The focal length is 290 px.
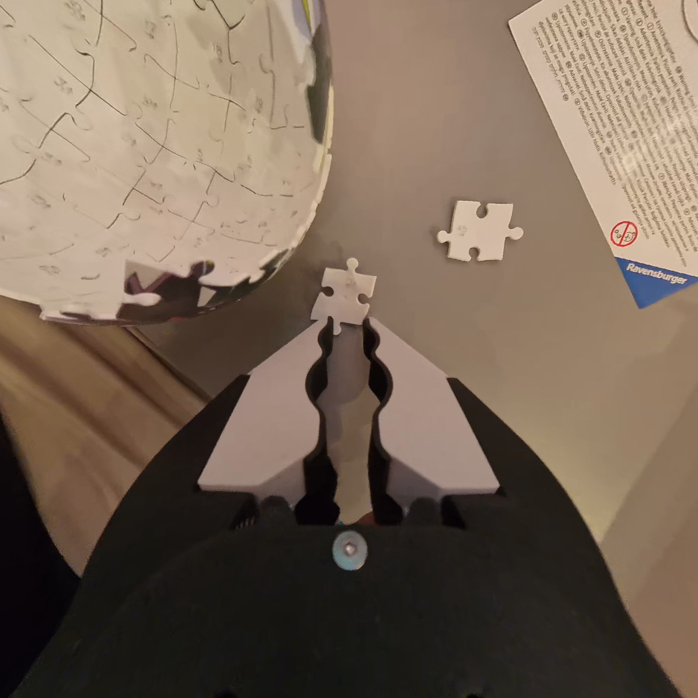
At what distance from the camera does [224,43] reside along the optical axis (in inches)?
4.13

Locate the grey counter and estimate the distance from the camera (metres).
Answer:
(415,113), 0.141 metres

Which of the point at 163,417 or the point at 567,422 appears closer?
the point at 567,422

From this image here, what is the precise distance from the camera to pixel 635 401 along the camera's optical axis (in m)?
0.152

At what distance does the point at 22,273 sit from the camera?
87 mm

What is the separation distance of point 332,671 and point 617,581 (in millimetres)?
219

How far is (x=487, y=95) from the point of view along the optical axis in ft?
0.452

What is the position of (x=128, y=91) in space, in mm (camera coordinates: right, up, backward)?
(-89, 104, -118)

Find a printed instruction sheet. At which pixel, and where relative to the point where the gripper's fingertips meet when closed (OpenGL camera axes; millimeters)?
(612, 124), offset (122, 90, 16)

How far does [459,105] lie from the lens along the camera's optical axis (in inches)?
5.48

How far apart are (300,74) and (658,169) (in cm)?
17.0

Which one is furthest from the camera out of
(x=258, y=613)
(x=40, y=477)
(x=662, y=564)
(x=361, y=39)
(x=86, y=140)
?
(x=40, y=477)

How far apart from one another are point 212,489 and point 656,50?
244 mm

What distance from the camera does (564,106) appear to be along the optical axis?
13.7cm

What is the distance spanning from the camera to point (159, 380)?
0.179 meters

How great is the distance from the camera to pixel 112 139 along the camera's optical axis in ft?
0.397

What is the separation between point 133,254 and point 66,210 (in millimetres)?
33

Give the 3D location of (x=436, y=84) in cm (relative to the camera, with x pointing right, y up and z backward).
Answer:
(4.2, 12.5, -13.9)

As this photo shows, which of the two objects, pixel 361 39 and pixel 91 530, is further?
pixel 91 530

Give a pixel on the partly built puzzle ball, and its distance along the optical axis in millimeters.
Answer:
[151, 132], 126 millimeters
